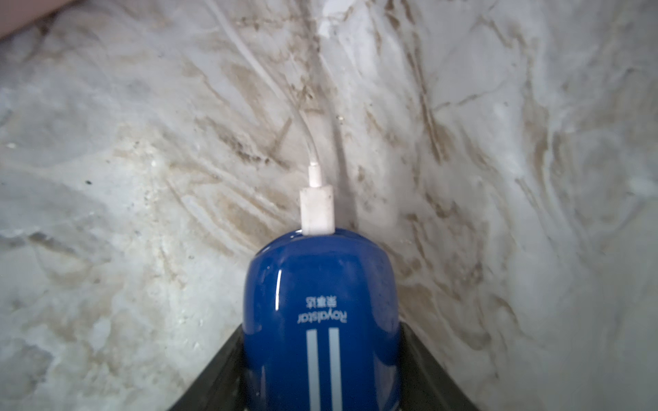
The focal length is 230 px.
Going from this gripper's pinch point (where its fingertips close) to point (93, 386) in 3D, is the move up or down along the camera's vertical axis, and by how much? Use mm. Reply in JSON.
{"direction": "down", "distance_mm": 20}

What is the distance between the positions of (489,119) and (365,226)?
82 mm

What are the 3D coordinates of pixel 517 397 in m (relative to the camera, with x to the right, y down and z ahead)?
(0.113, 0.105, 0.134)

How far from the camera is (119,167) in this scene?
0.092 metres

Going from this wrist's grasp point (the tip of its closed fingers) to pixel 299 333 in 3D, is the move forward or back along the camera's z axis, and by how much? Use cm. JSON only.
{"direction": "back", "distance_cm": 2.6}

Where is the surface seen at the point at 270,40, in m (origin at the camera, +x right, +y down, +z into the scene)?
(-0.022, -0.064, 0.098)

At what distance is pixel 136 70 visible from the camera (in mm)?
90

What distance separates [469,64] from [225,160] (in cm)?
12.4

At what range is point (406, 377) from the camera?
8.1cm

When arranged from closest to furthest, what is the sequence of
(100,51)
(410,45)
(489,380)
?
(100,51) → (410,45) → (489,380)

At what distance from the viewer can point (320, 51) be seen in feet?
0.332

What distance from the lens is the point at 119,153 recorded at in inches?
3.59

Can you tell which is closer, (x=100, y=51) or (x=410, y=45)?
(x=100, y=51)

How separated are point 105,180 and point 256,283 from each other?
7.4 cm

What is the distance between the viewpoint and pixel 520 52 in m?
0.118

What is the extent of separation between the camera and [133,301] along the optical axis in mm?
96

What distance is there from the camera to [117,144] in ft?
0.298

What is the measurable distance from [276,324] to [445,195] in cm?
9.7

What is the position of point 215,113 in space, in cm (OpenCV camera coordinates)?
(-4.5, -3.5, 9.6)

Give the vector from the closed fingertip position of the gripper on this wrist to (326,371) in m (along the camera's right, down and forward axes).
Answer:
(0.000, -0.004, -0.027)

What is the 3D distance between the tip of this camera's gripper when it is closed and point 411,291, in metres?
0.050

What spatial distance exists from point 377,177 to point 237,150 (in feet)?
0.210

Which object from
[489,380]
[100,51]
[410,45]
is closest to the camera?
[100,51]

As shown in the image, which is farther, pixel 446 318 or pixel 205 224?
pixel 446 318

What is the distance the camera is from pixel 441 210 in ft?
0.383

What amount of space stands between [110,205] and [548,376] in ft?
0.797
